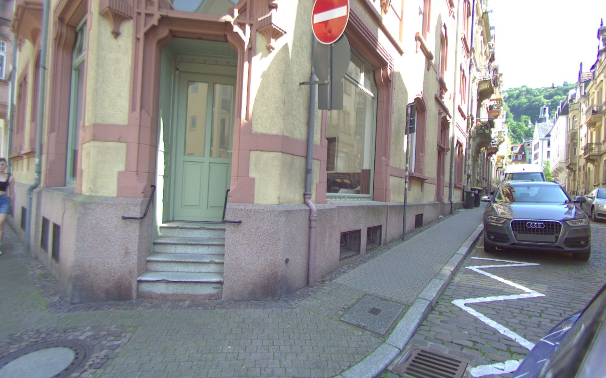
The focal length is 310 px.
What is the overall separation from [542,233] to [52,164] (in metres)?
9.31

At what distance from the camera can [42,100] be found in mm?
6514

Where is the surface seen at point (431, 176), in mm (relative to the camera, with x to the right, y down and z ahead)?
(4527, -282, 10661)

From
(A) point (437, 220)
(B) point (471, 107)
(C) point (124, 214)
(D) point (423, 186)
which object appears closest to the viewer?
(C) point (124, 214)

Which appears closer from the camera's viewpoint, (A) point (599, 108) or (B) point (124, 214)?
(B) point (124, 214)

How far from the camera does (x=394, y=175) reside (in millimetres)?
7450

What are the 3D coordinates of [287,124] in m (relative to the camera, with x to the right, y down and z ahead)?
(-0.15, -0.74, 3.98)

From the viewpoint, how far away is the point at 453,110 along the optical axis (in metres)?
13.7

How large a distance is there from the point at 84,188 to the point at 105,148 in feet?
2.04

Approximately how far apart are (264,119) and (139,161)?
1560 millimetres

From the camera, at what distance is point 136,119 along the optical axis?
3703 millimetres

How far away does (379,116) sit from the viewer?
715 cm

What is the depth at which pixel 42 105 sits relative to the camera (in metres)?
6.11

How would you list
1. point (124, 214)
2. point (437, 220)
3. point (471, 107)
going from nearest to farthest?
point (124, 214) < point (437, 220) < point (471, 107)

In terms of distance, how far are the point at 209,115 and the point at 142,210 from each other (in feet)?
5.95

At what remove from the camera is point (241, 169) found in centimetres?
383

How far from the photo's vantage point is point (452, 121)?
13.4m

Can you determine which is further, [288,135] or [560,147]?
[560,147]

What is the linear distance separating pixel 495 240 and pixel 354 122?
4459 millimetres

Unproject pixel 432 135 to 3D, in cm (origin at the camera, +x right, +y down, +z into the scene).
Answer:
(454, -164, 1062)

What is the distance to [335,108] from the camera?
383cm

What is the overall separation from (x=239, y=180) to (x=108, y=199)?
1.50 metres

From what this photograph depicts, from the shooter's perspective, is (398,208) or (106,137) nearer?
(106,137)
